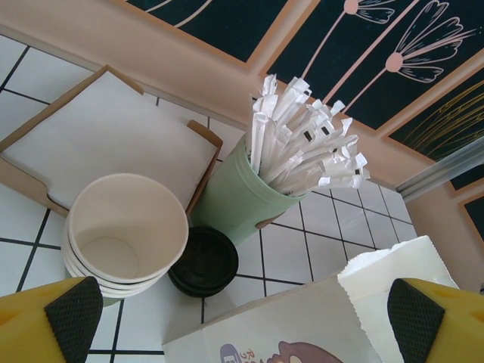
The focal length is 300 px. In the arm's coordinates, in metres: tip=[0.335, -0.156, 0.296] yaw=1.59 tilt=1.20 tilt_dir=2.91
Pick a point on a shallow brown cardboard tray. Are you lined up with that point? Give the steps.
Shallow brown cardboard tray: at (13, 178)
Going straight down, the gripper lands: below the picture
Gap right in the picture ≈ -0.127 m
Gap up in the picture ≈ 0.166 m
Picture right, in the arm's axes = (cos(yaw), sin(yaw)) = (cos(1.59), sin(1.59)) = (-0.019, 1.000)
Picture up, in the arm's axes = (-sin(yaw), cos(yaw)) = (-1.000, -0.019)
Move = gap right * picture right + gap up * picture up = -0.127 * (-0.019, 1.000) + 0.166 * (-1.000, -0.019) = (-0.164, -0.130) m
Goal = tip + move = (0.335, -0.156) + (-0.164, -0.130) = (0.171, -0.286) m
Length of the move = sqrt((-0.164)^2 + (-0.130)^2) = 0.209 m
Lined up (within 0.02 m)? 0.209 >= 0.02, so no
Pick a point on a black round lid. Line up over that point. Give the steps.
Black round lid: at (207, 265)
Going straight down, the gripper lands: below the picture
Gap right in the picture ≈ 0.109 m
Gap up in the picture ≈ 0.125 m
Picture right, in the arm's axes = (cos(yaw), sin(yaw)) = (cos(1.59), sin(1.59)) = (-0.019, 1.000)
Picture up, in the arm's axes = (-sin(yaw), cos(yaw)) = (-1.000, -0.019)
Move = gap right * picture right + gap up * picture up = 0.109 * (-0.019, 1.000) + 0.125 * (-1.000, -0.019) = (-0.127, 0.107) m
Goal = tip + move = (0.335, -0.156) + (-0.127, 0.107) = (0.208, -0.049) m
Length of the move = sqrt((-0.127)^2 + 0.107^2) = 0.166 m
Already lined up (within 0.02 m)? 0.166 >= 0.02, so no
